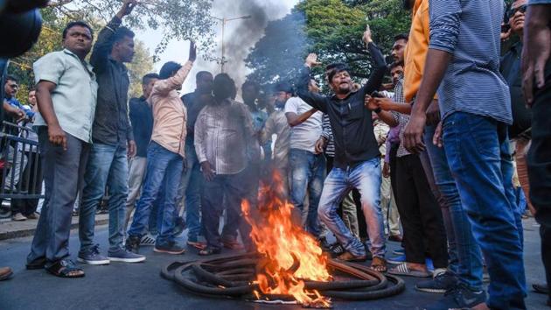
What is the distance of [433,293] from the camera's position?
346cm

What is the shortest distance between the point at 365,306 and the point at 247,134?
330cm

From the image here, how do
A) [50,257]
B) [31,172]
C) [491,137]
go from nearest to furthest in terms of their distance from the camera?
[491,137], [50,257], [31,172]

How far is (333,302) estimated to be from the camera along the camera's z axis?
3123 millimetres

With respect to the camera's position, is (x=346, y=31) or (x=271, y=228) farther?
(x=346, y=31)

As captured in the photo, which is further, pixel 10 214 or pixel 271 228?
pixel 10 214

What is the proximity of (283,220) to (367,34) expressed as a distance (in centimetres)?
220

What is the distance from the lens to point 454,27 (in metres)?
2.51

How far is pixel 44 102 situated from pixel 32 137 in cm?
421

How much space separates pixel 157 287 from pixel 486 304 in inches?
93.8

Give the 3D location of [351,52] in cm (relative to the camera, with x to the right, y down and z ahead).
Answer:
(389, -524, 2212)

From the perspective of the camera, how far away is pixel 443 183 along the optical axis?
9.99 feet

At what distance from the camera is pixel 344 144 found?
4824 mm

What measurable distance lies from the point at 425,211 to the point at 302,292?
5.86 ft

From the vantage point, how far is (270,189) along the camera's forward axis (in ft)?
17.9

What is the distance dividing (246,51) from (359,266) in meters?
5.10

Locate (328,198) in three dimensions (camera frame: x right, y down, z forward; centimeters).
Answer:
(59, 48, 481)

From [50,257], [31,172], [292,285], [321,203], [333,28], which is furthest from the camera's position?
[333,28]

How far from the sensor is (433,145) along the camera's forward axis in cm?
305

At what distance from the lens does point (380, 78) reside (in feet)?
15.5

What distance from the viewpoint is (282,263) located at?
3496 mm

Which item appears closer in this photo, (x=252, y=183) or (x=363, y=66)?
(x=252, y=183)

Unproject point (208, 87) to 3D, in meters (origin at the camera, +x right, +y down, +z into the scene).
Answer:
(-0.97, -0.99, 6.26)
